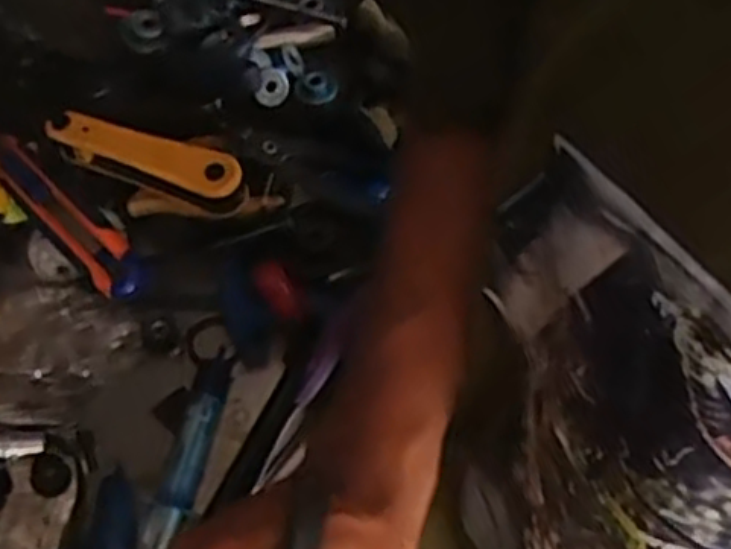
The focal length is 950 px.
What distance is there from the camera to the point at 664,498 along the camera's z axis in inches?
10.73

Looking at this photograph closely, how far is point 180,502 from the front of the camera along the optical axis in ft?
1.761

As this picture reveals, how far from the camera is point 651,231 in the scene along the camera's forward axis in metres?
0.240

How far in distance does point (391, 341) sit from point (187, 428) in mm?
210

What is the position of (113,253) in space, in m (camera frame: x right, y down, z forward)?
(-0.157, -0.013, 0.583)

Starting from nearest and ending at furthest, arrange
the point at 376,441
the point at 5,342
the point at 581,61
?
the point at 581,61
the point at 376,441
the point at 5,342

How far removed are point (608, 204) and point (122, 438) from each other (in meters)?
0.399

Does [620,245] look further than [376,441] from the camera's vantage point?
No

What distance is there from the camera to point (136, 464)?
56.6cm

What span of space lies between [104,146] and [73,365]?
138 millimetres

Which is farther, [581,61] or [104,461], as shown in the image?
[104,461]

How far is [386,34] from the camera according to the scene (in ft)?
2.035

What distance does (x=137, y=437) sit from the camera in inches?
22.53

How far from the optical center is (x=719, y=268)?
0.228m

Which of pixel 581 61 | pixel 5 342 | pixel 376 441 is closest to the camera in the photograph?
pixel 581 61

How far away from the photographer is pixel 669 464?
26.5cm

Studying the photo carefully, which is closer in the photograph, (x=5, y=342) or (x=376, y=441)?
(x=376, y=441)

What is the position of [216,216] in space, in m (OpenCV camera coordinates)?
(-0.095, -0.036, 0.597)

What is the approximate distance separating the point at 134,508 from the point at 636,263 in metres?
0.384

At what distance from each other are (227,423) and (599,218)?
14.19 inches

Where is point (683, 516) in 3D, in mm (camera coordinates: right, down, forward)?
(91, 70, 273)

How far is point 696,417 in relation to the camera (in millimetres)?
249

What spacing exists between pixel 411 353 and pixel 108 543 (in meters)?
0.249
